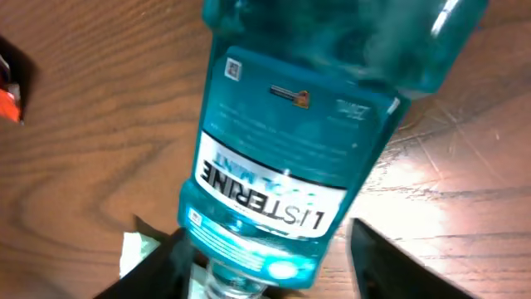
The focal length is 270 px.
Lateral offset direction of the teal mouthwash bottle at (316, 59) relative to the TCP: left or right? Reply in plain English.
Answer:
Right.
Determine, in the wrist camera frame, whether the TCP must shift up or down to point straight at the teal mouthwash bottle at (316, 59). Reply in plain English.
Answer:
Needs to go up.
